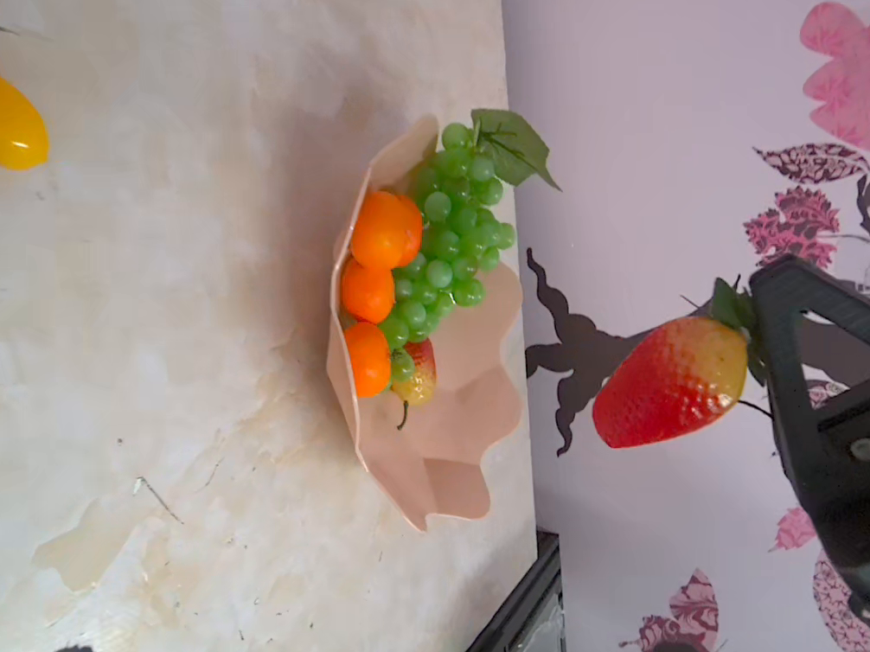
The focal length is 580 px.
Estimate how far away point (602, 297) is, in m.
0.723
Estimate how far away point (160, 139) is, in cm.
27.3
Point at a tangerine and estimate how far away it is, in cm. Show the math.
Position in the image: (368, 344)
Endpoints: (362, 322), (377, 394)
Size in pixels = √((377 - 362)² + (394 - 322)²) = 74 px
True size ≈ 4.2 cm
Distance = focal length · true size / size in pixels = 580 · 4.2 / 74 = 32.9 cm
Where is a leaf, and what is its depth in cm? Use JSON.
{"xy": [507, 131], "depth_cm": 37.9}
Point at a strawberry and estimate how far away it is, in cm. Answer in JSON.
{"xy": [674, 387], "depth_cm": 20.7}
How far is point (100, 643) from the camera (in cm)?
23.9
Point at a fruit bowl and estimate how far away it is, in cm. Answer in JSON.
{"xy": [420, 459], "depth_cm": 42.0}
